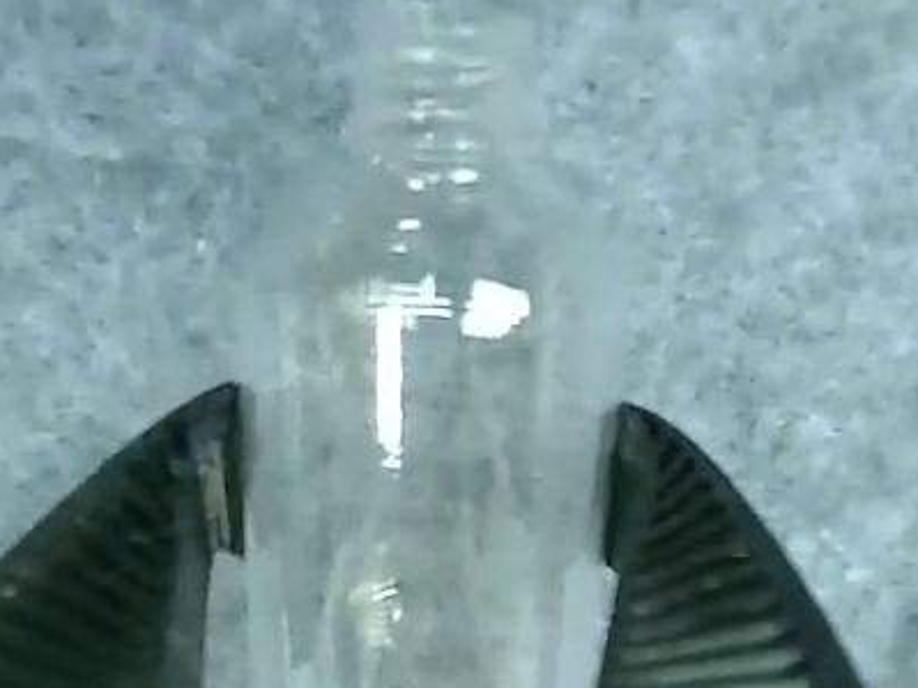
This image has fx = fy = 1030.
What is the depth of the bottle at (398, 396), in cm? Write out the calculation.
Physical size ≈ 4.6 cm
Endpoints: (254, 396), (617, 396)
Size in pixels = 617 - 254 = 363 px
Depth = focal length · physical size / size in pixels = 1030 · 4.6 / 363 = 13.1 cm
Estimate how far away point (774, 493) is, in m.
0.141
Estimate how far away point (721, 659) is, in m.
0.085
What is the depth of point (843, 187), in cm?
12.5
